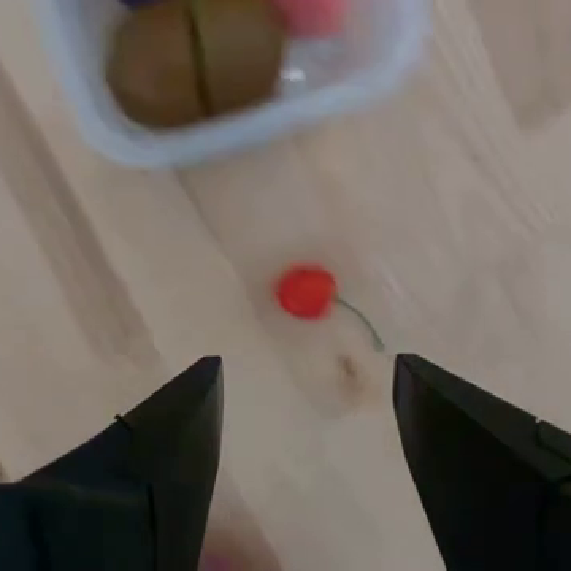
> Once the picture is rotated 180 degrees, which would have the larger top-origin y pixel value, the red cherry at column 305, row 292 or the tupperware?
the tupperware
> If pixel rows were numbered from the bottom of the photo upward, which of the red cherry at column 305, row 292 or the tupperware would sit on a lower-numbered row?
the red cherry
